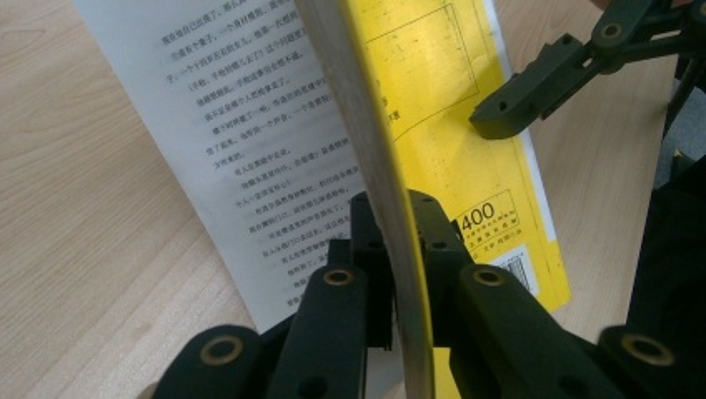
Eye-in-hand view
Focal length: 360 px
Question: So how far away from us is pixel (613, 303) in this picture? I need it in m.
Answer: Its depth is about 0.241m.

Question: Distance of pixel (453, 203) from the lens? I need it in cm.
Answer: Roughly 15.1cm.

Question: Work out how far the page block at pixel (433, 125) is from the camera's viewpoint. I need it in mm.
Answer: Looks like 139mm.

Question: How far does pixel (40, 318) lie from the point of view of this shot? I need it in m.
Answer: About 0.164m from the camera.

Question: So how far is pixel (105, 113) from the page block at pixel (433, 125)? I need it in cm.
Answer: Close to 19.1cm.

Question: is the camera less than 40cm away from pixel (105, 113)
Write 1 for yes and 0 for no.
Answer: 1

